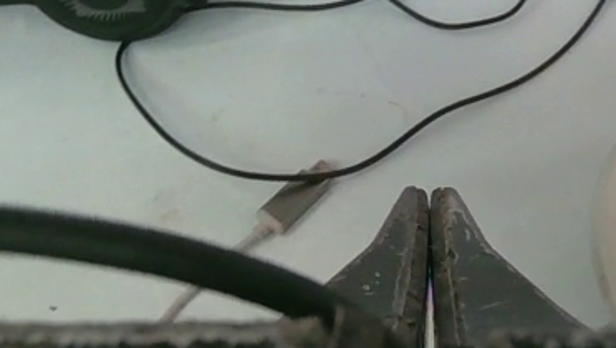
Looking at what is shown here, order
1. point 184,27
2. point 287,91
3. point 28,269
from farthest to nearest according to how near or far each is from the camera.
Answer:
point 184,27 → point 287,91 → point 28,269

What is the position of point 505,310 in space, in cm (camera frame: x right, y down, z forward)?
(2.3, 1.6, 8.2)

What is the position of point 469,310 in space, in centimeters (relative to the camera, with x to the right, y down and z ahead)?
(1.9, 1.6, 8.2)

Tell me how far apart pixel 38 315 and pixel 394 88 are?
22.3cm

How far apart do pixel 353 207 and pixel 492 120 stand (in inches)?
3.98

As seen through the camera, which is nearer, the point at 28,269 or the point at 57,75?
the point at 28,269

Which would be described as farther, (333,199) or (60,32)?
(60,32)

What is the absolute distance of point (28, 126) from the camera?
0.435m

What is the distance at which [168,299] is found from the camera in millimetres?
370

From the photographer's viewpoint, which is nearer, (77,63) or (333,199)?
(333,199)

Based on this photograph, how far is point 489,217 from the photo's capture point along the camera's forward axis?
1.243ft

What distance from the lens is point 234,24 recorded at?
1.546ft

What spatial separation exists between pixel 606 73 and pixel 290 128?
0.661ft

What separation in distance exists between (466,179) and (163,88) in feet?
0.620

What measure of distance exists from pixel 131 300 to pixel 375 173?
0.139 metres

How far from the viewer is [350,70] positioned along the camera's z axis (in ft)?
1.451

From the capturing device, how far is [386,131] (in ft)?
1.360

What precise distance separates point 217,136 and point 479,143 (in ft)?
0.493

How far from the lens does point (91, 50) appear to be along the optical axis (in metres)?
0.464

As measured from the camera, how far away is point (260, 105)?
43.3cm

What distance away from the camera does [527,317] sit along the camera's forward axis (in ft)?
0.261

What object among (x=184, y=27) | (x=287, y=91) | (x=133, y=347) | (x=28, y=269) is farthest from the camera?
(x=184, y=27)

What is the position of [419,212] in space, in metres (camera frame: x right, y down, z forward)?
(0.020, 0.007, 0.127)
